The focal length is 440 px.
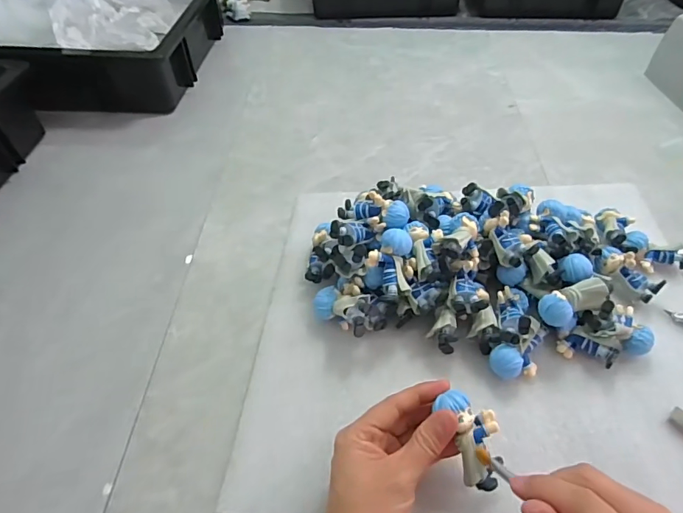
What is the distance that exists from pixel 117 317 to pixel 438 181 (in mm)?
354

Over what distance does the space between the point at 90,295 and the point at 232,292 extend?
0.424 feet

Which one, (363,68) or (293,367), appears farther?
(363,68)

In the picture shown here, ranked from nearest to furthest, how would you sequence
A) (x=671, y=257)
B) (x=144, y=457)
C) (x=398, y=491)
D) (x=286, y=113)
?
1. (x=398, y=491)
2. (x=144, y=457)
3. (x=671, y=257)
4. (x=286, y=113)

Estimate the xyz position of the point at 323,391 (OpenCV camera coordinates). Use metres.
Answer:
(-0.012, 0.106, 0.375)

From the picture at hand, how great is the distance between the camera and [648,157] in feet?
1.703

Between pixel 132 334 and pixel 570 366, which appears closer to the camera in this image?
pixel 570 366

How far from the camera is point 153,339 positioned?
422 millimetres

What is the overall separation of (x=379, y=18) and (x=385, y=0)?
34 millimetres

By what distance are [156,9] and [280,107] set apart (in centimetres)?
28.8

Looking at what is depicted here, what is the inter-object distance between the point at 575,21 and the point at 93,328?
2.979ft

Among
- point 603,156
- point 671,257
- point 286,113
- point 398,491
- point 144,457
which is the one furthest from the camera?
point 286,113

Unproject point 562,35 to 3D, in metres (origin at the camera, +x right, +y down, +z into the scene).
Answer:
(0.403, -0.403, 0.730)

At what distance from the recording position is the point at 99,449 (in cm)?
37.1

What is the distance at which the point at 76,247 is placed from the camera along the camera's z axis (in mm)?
502

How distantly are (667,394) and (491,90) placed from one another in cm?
47.6

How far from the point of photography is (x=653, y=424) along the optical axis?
13.04 inches

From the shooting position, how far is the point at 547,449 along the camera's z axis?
33.0 cm

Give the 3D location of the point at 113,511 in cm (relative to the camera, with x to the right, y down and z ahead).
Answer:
(-15.1, 17.0, 34.5)

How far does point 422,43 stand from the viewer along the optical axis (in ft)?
2.380

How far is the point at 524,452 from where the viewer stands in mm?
331

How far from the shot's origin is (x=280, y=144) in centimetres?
58.4

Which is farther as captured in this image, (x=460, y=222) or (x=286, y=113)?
(x=286, y=113)
